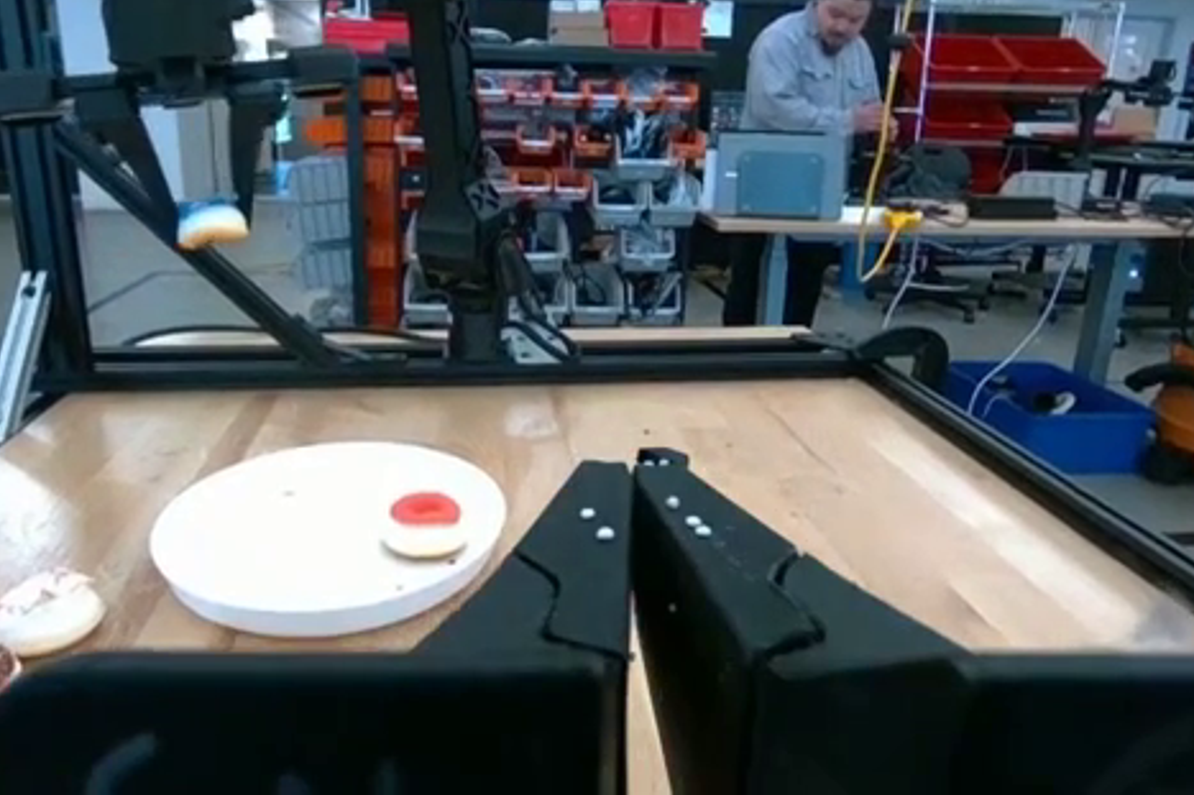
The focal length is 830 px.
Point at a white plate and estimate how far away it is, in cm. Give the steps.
Location: (272, 555)
Edge pixels: (152, 539), (494, 539)
Span in pixels = 494 - 152 = 342 px
Actual span ≈ 18.1 cm
Depth = focal length × actual span / span in pixels = 830 × 18.1 / 342 = 43.9 cm
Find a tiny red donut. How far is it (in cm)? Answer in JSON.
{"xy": [425, 509], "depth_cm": 46.7}
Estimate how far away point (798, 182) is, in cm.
212.0
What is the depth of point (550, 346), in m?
0.770
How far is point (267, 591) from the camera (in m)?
0.415
